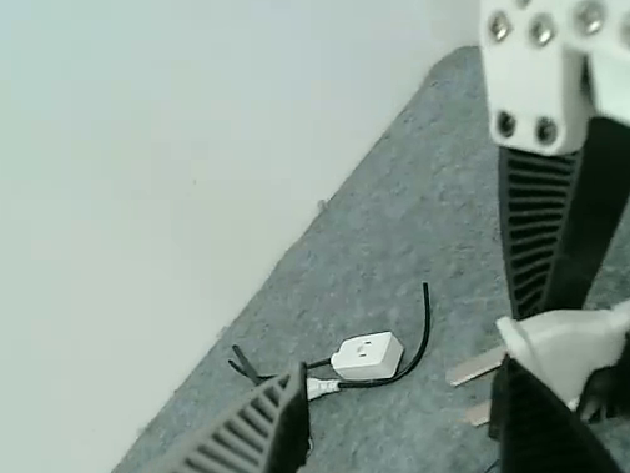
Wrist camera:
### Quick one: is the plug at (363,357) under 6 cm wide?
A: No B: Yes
B

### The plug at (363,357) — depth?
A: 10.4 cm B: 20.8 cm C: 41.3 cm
C

